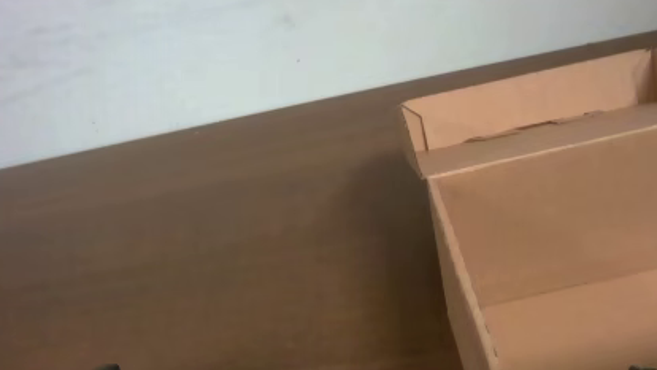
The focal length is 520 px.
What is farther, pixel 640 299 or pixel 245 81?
pixel 245 81

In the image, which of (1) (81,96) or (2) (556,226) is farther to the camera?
(1) (81,96)

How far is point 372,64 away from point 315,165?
6.77 inches

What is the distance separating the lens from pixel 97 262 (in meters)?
0.463

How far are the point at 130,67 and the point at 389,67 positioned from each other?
0.978 ft

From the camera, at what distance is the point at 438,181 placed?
0.258 m

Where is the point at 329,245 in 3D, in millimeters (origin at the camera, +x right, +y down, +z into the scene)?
(2, 46, 396)

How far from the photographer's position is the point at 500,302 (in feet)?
0.997

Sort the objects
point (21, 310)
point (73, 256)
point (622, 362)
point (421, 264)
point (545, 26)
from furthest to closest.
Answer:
point (545, 26), point (73, 256), point (21, 310), point (421, 264), point (622, 362)

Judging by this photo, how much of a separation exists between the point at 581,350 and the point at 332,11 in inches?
17.18

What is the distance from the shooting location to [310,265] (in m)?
0.381

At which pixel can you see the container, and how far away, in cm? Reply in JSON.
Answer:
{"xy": [599, 213], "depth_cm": 26.9}

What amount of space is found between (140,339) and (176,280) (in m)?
0.056

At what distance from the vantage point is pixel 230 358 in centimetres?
33.0

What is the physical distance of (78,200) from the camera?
22.53 inches

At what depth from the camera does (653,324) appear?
0.858 feet

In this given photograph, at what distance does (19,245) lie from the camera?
1.719ft

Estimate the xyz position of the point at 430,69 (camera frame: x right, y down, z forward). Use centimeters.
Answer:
(12.1, -13.6, 60.1)
